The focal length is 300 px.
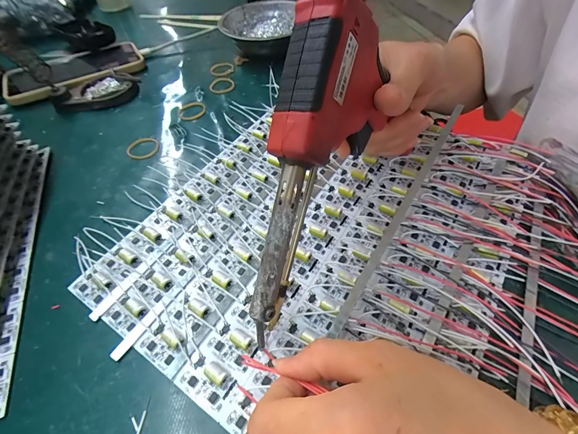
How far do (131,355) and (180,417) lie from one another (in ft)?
0.160

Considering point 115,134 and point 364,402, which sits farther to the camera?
point 115,134

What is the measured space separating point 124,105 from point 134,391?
12.57 inches

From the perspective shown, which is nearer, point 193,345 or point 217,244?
point 193,345

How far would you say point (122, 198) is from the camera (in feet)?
0.867

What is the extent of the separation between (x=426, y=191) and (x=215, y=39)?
39.7 cm

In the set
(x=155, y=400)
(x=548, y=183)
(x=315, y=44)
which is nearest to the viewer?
(x=315, y=44)

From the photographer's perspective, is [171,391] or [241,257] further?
[241,257]

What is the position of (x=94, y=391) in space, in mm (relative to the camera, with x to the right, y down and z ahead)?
(-111, 100, 174)

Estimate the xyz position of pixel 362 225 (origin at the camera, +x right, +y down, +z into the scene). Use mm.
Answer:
(55, 6, 228)

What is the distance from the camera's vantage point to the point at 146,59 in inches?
16.85

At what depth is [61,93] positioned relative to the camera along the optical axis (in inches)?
14.14

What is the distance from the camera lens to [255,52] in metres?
0.386

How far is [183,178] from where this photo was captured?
26.9cm

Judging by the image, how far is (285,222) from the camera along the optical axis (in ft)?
0.520

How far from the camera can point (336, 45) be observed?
145 millimetres

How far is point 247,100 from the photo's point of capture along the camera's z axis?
1.128 ft

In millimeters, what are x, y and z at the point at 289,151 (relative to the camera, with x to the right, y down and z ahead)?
(0, -33, 150)

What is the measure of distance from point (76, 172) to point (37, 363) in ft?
0.581

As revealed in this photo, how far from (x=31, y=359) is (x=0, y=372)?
15 millimetres

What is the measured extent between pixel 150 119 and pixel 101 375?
267 millimetres

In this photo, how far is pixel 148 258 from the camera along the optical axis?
22.1 cm

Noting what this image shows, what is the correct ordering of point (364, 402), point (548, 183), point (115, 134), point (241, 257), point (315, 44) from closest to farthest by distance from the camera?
point (364, 402)
point (315, 44)
point (241, 257)
point (548, 183)
point (115, 134)
